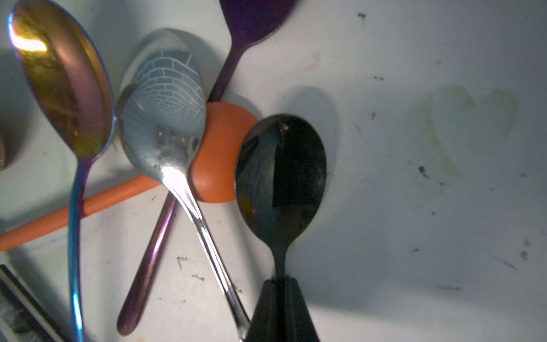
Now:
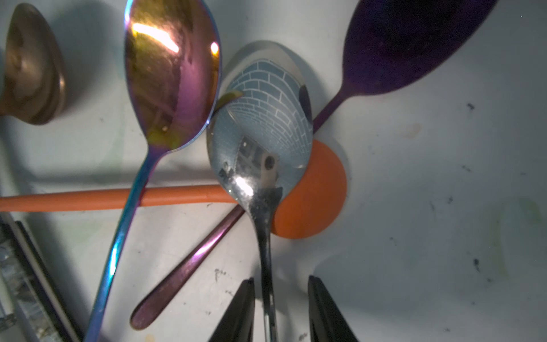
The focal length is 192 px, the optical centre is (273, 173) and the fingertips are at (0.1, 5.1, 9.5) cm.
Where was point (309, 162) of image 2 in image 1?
[207, 126]
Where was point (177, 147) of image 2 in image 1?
[100, 151]
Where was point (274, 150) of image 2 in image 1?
[185, 128]
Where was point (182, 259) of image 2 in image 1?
[143, 256]
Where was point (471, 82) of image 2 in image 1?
out of view
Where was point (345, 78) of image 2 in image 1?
[233, 35]
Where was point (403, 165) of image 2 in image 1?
[315, 97]
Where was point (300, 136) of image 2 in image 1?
[200, 105]
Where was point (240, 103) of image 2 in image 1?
[146, 92]
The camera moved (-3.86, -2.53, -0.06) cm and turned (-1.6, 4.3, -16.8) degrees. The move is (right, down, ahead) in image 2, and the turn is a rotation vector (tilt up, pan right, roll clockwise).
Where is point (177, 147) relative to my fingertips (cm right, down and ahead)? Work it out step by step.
In image 1: (100, 151)
Lens distortion: small
Corrected for the turn = (100, 151) rotated by (1.6, -4.3, 16.8) degrees = (87, 88)
Disparity in x = 87 - 177 = -90 px
Pixels from centre = 87 - 273 = -186 px
Depth = (focal length · move right - pixels from centre · move ahead) / disparity = (192 · (-3.86) - (-186) · (-0.06)) / (-90) = (-741.12 - 11.16) / (-90) = -752.28 / (-90) = 8.4 cm
Right of the camera = (x - centre x) · depth / focal length = (177 - 273) · 8.4 / 192 = -4.2 cm
Down from the camera = (y - centre y) · depth / focal length = (147 - 173) · 8.4 / 192 = -1.1 cm
From the fingertips = (right, down, depth) - fingertips = (-4.2, -1.1, 8.4) - (0.1, 5.1, 9.5) = (-4.3, -6.2, -1.1) cm
Would closing now pinch that exact spot? no
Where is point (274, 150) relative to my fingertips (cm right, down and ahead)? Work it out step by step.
In image 1: (185, 128)
Lens distortion: small
Corrected for the turn = (185, 128) rotated by (1.6, -4.3, 16.8) degrees = (185, 94)
Disparity in x = 185 - 274 = -89 px
Pixels from centre = 185 - 273 = -88 px
Depth = (focal length · move right - pixels from centre · move ahead) / disparity = (192 · (-3.86) - (-88) · (-0.06)) / (-89) = (-741.12 - 5.28) / (-89) = -746.4 / (-89) = 8.4 cm
Right of the camera = (x - centre x) · depth / focal length = (274 - 273) · 8.4 / 192 = 0.0 cm
Down from the camera = (y - centre y) · depth / focal length = (150 - 173) · 8.4 / 192 = -1.0 cm
From the fingertips = (right, down, depth) - fingertips = (0.0, -1.0, 8.4) - (0.1, 5.1, 9.5) = (-0.1, -6.1, -1.1) cm
Would closing now pinch that exact spot? no
